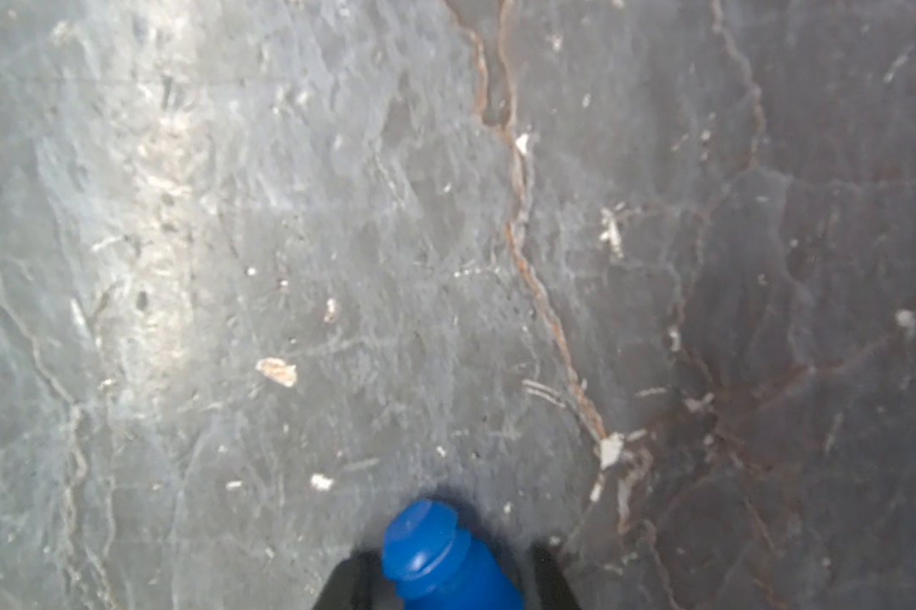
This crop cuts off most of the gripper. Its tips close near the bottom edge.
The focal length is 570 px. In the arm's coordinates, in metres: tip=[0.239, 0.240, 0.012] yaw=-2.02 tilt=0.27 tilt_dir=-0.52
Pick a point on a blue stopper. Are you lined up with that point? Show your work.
Blue stopper: at (453, 592)
Going straight down, the gripper lands at: (437, 605)
Error right in the image ≈ 0.002 m
Error up in the image ≈ 0.008 m
Image right, in the arm's axes = (cos(yaw), sin(yaw)) = (cos(-2.02), sin(-2.02)) = (-0.434, -0.901)
Image up, in the arm's axes = (-sin(yaw), cos(yaw)) = (0.901, -0.434)
Move = error right × image right + error up × image up = 0.002 × (-0.434, -0.901) + 0.008 × (0.901, -0.434) = (0.006, -0.005) m
Target = tip + move = (0.239, 0.240) + (0.006, -0.005) = (0.245, 0.235) m
Distance to move = √(0.006² + (-0.005)²) = 0.008 m
Lined up (within 0.02 m)? 0.008 < 0.02, so yes
